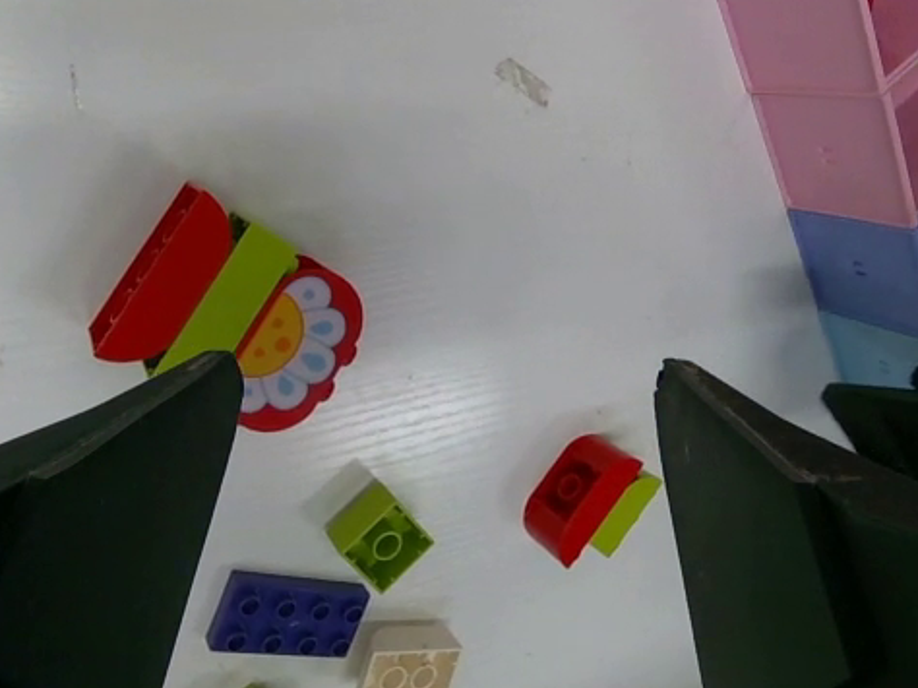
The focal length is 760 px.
Is the purple brick @ (x=272, y=615) neither left of the centre nor in the exact middle of the photo?
[A] no
[B] yes
A

If this photo were printed and then turned round through a half circle, which side would the purple brick @ (x=272, y=615) be on, left or right?
[A] right
[B] left
A

